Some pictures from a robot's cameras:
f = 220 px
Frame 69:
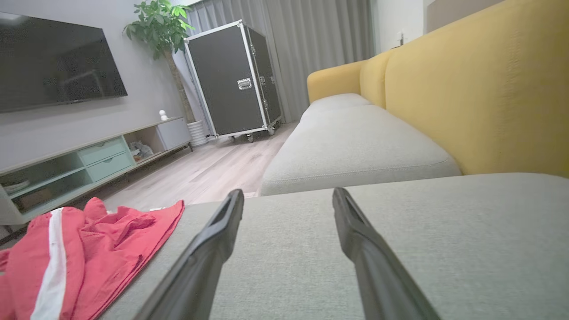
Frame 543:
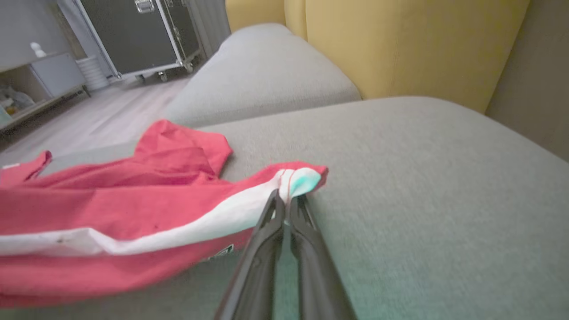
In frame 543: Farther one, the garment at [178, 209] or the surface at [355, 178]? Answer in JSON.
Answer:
{"value": "surface at [355, 178]"}
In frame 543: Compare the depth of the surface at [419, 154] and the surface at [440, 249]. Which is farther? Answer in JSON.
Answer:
{"value": "surface at [419, 154]"}
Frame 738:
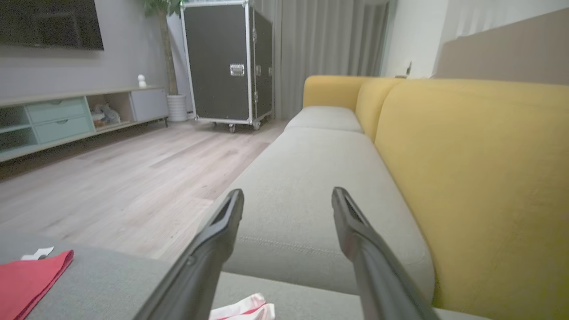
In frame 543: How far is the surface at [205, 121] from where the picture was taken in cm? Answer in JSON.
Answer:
{"value_cm": 57}
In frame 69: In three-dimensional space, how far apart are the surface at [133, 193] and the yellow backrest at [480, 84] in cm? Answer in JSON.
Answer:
{"value_cm": 230}
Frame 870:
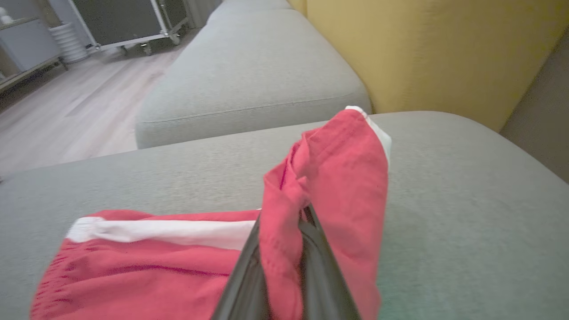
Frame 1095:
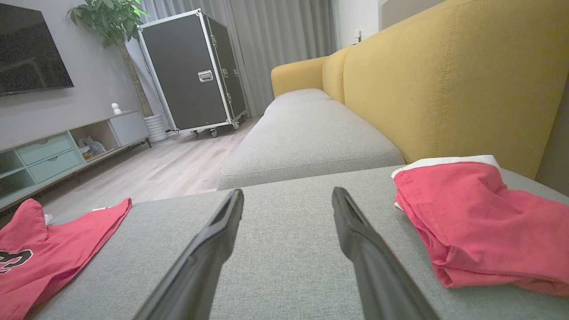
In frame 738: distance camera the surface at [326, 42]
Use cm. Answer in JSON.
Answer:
{"value_cm": 294}
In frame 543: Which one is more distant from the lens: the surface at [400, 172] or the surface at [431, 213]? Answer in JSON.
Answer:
{"value": "surface at [400, 172]"}
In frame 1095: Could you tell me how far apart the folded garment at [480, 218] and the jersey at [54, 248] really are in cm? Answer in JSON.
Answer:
{"value_cm": 59}
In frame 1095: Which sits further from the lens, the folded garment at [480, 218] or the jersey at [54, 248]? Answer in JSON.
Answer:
{"value": "jersey"}
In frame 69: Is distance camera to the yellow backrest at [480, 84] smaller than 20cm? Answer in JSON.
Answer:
{"value": false}
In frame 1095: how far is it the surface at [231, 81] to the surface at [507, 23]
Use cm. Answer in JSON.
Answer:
{"value_cm": 280}
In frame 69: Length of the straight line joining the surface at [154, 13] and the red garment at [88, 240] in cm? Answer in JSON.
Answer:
{"value_cm": 337}
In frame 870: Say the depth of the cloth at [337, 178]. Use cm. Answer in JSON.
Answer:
{"value_cm": 13}
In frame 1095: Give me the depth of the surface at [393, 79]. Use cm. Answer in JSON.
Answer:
{"value_cm": 67}
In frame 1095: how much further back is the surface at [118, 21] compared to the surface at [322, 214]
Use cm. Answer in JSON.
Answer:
{"value_cm": 217}
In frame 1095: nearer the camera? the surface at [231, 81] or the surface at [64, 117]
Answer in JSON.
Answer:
{"value": "surface at [64, 117]"}
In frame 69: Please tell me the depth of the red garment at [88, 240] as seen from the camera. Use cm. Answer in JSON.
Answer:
{"value_cm": 35}
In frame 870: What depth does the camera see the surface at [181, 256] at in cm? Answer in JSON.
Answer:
{"value_cm": 14}
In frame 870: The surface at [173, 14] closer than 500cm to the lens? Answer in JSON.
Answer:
{"value": true}
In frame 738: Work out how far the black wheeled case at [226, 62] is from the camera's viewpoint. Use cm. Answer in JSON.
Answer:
{"value_cm": 225}
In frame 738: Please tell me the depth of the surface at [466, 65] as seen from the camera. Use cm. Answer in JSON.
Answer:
{"value_cm": 101}
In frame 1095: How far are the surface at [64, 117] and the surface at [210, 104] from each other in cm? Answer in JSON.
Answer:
{"value_cm": 144}
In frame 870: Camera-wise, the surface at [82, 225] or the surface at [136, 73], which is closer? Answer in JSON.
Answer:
{"value": "surface at [82, 225]"}
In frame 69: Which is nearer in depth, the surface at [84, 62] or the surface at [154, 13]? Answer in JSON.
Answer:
{"value": "surface at [84, 62]"}
